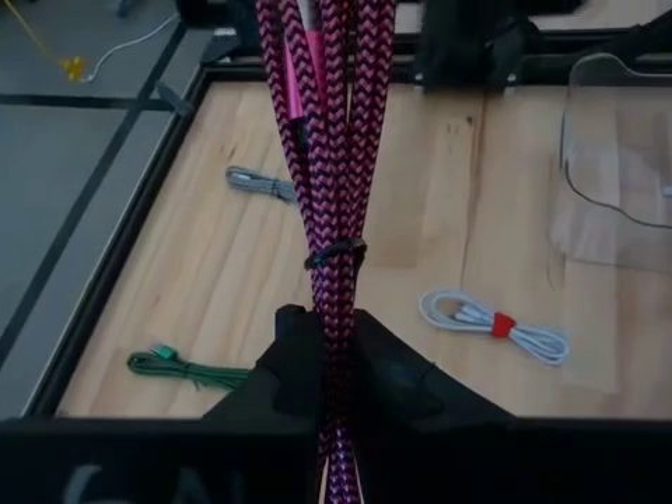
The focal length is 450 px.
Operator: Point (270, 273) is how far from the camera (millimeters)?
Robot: 499
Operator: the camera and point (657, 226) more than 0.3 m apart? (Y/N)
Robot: Y.
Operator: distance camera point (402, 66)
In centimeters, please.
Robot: 60.2
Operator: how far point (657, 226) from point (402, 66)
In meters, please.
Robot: 0.346
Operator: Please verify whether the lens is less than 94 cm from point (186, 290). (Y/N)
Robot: Y.
